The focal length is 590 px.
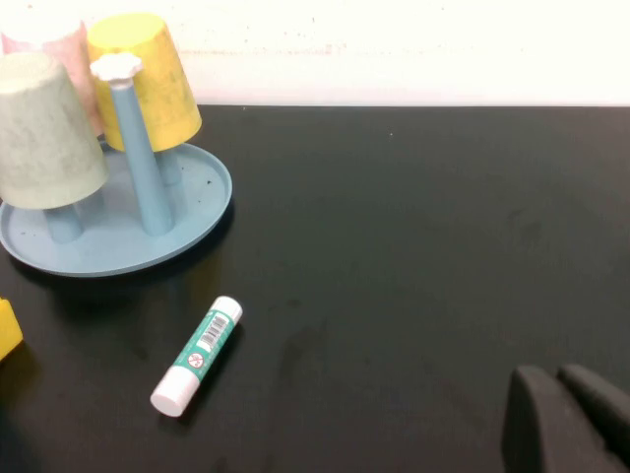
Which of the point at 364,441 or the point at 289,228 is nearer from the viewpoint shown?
the point at 364,441

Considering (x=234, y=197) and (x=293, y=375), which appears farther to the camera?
(x=234, y=197)

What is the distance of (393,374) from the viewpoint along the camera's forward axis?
0.34m

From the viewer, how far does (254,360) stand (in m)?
0.34

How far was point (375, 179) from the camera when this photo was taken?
1.563ft

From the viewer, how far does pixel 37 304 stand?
0.38m

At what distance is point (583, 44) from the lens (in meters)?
0.52

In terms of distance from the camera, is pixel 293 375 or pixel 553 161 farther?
pixel 553 161

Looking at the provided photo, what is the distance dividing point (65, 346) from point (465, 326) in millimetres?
239

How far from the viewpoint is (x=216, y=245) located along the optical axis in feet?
1.38

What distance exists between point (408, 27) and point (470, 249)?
22.4 cm

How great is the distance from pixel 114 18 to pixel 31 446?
0.26m

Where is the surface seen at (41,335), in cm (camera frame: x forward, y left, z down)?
(36.1, 16.0, 5.5)

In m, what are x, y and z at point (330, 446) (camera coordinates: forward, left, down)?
(0.303, -0.012, 0.103)

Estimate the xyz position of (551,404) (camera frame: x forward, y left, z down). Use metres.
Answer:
(0.096, -0.039, 0.026)

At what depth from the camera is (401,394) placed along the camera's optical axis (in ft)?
1.07

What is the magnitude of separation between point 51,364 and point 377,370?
187 millimetres

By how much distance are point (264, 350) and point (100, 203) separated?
18.5cm

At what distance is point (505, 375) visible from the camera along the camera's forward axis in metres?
0.33

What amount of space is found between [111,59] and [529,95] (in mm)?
385

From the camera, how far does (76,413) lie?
1.051 ft
